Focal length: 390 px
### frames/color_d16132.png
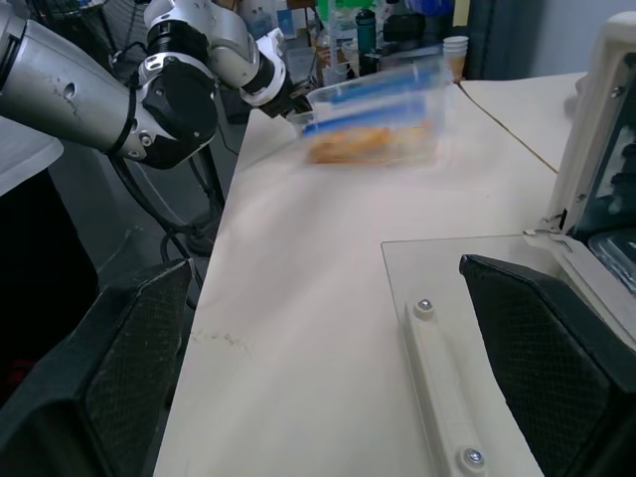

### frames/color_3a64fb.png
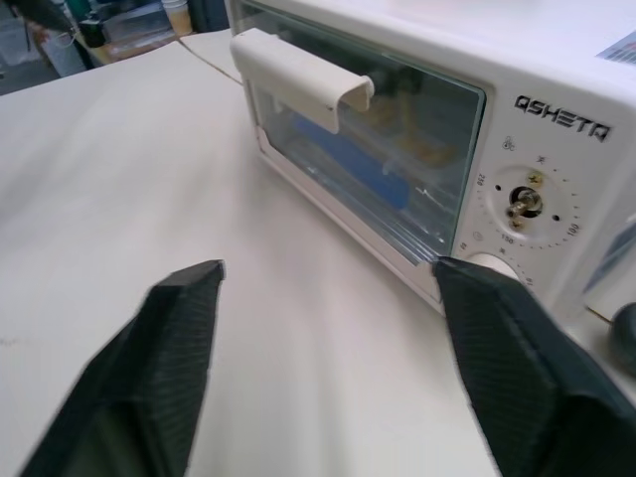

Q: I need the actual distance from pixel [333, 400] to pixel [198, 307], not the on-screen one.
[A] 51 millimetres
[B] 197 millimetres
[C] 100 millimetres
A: B
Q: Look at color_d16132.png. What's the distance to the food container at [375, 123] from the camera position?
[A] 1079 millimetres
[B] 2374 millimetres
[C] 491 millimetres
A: C
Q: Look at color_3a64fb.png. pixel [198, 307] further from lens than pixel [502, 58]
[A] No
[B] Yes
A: A
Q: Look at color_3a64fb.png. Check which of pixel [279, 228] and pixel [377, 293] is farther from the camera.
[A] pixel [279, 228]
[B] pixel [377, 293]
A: A
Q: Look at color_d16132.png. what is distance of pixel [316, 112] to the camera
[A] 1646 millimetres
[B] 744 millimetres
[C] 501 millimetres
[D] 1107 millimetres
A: C
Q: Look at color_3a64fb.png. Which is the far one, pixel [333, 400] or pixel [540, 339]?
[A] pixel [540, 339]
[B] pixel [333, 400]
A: B
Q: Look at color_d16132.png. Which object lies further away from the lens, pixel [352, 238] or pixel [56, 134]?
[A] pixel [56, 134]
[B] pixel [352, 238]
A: B
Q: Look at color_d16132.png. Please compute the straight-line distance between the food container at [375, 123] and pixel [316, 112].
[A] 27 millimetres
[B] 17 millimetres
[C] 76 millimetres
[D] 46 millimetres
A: C
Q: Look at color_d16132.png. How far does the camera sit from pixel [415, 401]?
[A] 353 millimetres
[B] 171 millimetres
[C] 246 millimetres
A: C
